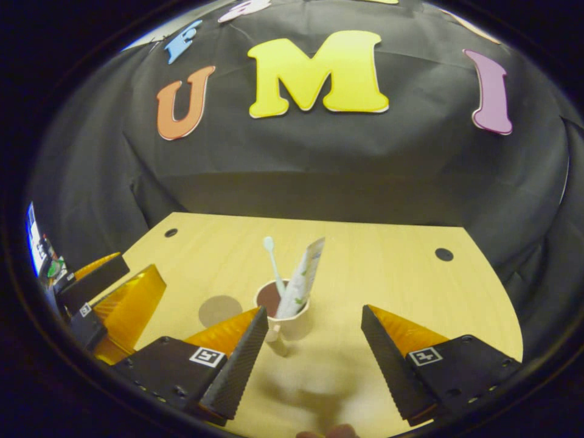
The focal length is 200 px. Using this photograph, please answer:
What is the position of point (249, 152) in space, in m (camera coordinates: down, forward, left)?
(-0.213, 0.519, 0.127)

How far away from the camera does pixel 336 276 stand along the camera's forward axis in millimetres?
355

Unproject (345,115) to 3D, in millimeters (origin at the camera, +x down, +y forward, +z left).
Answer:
(-283, 389, -117)

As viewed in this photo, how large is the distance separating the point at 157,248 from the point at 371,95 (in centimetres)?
74.6

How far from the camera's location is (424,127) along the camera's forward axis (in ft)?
1.08

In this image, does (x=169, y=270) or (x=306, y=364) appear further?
(x=169, y=270)

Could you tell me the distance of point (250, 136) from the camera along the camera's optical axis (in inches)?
19.43

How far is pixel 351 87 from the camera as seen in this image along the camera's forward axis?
0.34 meters

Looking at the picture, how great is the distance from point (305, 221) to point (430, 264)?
0.37 m

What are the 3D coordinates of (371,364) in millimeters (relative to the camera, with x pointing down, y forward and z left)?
(230, 179, -101)

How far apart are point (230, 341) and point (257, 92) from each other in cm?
58.3

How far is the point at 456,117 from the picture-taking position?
271mm

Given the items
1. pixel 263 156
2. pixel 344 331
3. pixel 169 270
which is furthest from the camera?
pixel 263 156

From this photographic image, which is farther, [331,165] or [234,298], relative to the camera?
[331,165]

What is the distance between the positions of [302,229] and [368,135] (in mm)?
330

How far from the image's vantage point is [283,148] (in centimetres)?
48.3

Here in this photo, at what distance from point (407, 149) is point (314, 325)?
464mm

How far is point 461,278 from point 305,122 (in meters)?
0.56

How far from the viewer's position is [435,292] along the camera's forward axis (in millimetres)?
265

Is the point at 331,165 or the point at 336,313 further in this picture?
the point at 331,165

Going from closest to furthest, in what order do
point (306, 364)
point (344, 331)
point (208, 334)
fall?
point (208, 334)
point (306, 364)
point (344, 331)

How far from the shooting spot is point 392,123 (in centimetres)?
35.7

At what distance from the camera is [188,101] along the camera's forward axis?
482 millimetres
